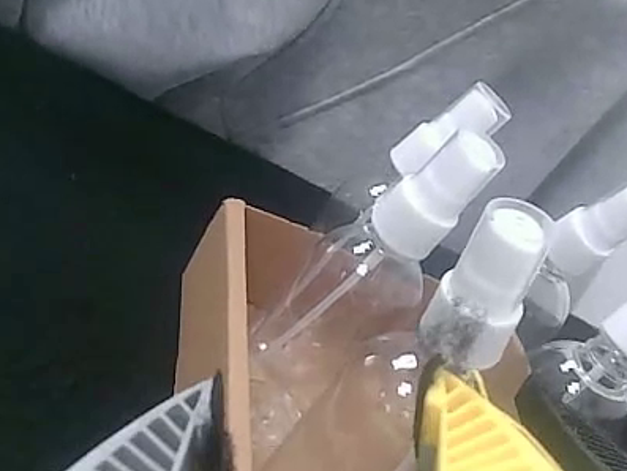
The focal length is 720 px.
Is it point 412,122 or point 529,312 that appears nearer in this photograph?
point 529,312

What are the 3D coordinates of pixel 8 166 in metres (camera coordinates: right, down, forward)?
(-0.137, -0.031, 0.321)

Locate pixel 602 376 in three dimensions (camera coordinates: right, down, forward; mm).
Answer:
(102, 50, 254)

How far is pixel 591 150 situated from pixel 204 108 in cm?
23.1

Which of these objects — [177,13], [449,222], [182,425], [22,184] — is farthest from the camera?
[177,13]

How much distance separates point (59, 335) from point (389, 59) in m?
0.226

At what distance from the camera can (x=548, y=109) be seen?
0.410m

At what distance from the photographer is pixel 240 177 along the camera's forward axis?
41.5 centimetres

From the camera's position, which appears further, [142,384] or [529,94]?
[529,94]

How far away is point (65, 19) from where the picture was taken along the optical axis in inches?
16.11

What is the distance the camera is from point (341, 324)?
0.792ft

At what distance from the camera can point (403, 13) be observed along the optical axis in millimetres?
373

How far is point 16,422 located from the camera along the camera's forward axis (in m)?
0.232

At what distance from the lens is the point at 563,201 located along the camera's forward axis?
17.95 inches

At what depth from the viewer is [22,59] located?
0.390 meters

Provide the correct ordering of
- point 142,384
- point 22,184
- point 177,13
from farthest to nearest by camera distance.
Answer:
point 177,13 > point 22,184 > point 142,384

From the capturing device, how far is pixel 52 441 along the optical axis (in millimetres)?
233

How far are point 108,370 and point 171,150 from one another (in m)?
0.165

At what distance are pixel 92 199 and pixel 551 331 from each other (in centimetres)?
21.1

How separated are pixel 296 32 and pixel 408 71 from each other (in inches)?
2.52

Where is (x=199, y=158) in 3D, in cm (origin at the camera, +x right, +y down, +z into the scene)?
(-6.5, -4.4, 40.8)

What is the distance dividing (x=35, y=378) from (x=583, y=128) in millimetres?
326

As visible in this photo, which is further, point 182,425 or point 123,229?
point 123,229
